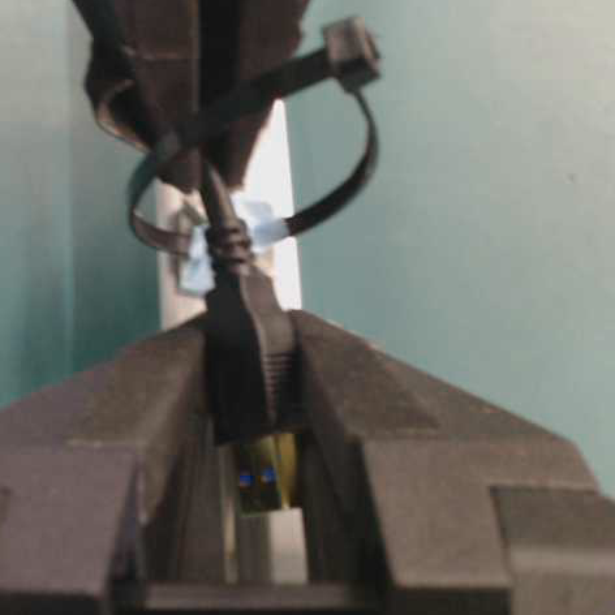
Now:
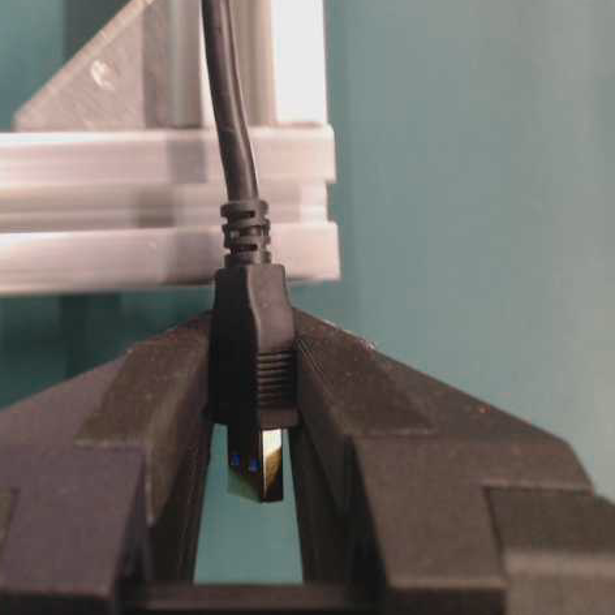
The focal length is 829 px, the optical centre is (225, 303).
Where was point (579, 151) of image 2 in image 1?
out of view
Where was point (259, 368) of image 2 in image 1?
moved
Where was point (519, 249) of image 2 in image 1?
out of view
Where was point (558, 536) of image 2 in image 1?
on the gripper
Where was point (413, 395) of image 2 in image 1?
on the gripper
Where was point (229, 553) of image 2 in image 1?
out of view
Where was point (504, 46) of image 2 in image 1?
out of view
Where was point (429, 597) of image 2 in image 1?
on the gripper
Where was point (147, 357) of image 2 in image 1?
on the gripper
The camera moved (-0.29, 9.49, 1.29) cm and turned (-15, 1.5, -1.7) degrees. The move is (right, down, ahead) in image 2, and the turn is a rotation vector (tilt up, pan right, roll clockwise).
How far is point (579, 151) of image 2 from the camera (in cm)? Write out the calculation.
In image 1: out of view, so can't triangulate
Estimated depth ≈ 19.0 cm
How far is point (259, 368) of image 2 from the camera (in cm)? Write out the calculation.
In image 1: it moved, so can't triangulate
Estimated depth ≈ 13.2 cm
